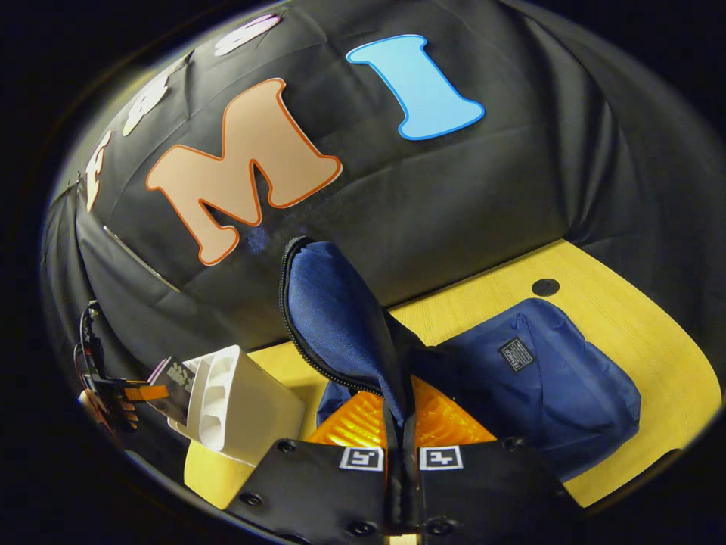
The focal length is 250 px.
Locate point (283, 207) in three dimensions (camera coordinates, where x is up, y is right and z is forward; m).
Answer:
(0.123, -0.138, 0.381)

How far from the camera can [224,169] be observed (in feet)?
1.107

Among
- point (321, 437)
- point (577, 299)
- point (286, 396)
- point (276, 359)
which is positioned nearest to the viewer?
point (321, 437)

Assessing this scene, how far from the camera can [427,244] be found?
41.7cm

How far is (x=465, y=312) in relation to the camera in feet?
1.249

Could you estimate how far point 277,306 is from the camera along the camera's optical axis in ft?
1.680

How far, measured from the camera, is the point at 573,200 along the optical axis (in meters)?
0.336

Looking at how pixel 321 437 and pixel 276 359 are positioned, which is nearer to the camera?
pixel 321 437

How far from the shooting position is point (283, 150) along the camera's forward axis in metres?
0.332

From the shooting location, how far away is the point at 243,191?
14.23 inches

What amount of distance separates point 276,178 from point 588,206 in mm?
621

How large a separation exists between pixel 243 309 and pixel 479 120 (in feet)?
2.105

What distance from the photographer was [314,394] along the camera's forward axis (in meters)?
0.401

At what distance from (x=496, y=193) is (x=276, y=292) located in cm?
47.9

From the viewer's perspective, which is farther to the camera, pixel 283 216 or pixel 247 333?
pixel 247 333

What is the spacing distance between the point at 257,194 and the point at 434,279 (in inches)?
14.78

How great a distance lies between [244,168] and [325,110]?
16.9cm

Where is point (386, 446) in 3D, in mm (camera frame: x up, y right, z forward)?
(-75, 5, 69)

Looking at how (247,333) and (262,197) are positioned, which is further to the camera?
(247,333)

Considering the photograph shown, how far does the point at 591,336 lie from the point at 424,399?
11.13 inches

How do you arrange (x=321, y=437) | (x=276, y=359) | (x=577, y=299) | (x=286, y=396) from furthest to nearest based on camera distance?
1. (x=276, y=359)
2. (x=286, y=396)
3. (x=577, y=299)
4. (x=321, y=437)

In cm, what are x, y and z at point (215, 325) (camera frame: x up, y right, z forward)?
(-15.2, -40.6, 55.2)

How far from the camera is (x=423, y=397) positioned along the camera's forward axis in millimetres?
105
